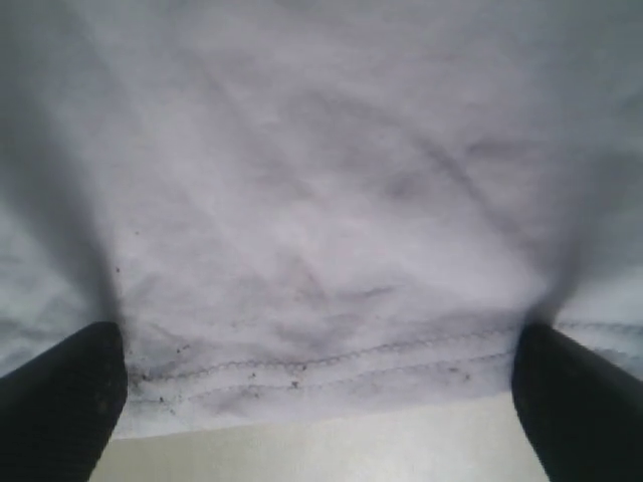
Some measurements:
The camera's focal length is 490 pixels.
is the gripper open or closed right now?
open, fingers wide apart

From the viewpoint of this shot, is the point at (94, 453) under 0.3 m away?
Yes.

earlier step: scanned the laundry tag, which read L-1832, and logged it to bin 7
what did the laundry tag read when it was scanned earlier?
L-1832

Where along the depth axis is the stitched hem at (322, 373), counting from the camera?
0.128 m.

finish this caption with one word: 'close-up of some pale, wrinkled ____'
fabric

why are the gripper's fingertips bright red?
they aren't, they're black

